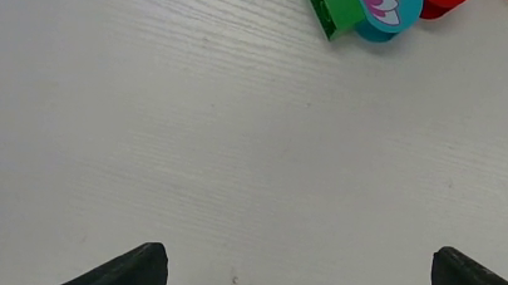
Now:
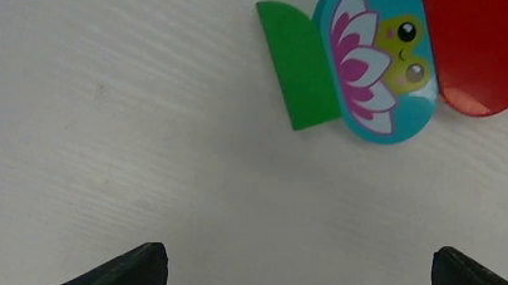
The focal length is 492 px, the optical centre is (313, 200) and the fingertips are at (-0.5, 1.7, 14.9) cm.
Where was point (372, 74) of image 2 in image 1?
out of view
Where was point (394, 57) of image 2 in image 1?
out of view
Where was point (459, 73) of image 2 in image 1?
out of view
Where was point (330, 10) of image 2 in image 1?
out of view
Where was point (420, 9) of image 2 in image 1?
out of view
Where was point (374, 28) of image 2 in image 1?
out of view
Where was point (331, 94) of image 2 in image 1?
[357, 3]
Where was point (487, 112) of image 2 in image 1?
[455, 3]
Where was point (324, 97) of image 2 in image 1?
[352, 6]
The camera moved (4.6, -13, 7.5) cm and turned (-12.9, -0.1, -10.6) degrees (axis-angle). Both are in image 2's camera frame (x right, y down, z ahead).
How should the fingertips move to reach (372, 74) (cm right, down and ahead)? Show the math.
Same point in image 1: out of view, so can't triangulate
Depth ≈ 17.8 cm
Right of the camera = (x - centre x) · depth / focal length = (372 - 313) · 17.8 / 492 = 2.1 cm
Down from the camera = (y - centre y) · depth / focal length = (74 - 200) · 17.8 / 492 = -4.6 cm
Offset = (right, down, depth) - fingertips = (2.1, -4.6, 17.8) - (-0.5, 1.7, 14.9) = (2.6, -6.3, 2.9) cm
Between the fingers? no
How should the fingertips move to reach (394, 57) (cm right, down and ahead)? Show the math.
Same point in image 1: out of view, so can't triangulate
Depth ≈ 17.7 cm
Right of the camera = (x - centre x) · depth / focal length = (394 - 313) · 17.7 / 492 = 2.9 cm
Down from the camera = (y - centre y) · depth / focal length = (57 - 200) · 17.7 / 492 = -5.1 cm
Offset = (right, down, depth) - fingertips = (2.9, -5.1, 17.7) - (-0.5, 1.7, 14.9) = (3.4, -6.8, 2.8) cm
Between the fingers? no
